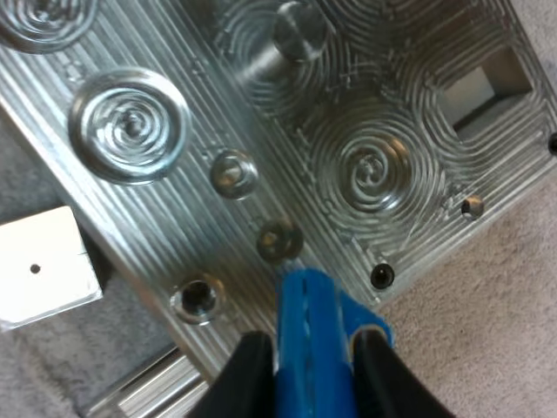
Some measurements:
I'm trying to figure out how much farther back point [230, 196] is than the blue cylinder at [309, 339]. Any idea?
81 millimetres

Next, the distance between the blue cylinder at [309, 339] and point [509, 114].
153 millimetres

Distance of point [224, 183] from the lens?
192 millimetres

Please compare point [247, 164] and point [305, 386] and say which is nearer to the camera.
Point [305, 386]

Depth estimate for point [39, 216], please.
205 millimetres

quick q: point [165, 166] under 100 millimetres from the cam?
Nope

quick q: point [509, 114] under 330 millimetres from the cam?
Yep

How far would I have to move to get from point [230, 196] to point [39, 216] in a straight line?
75 millimetres

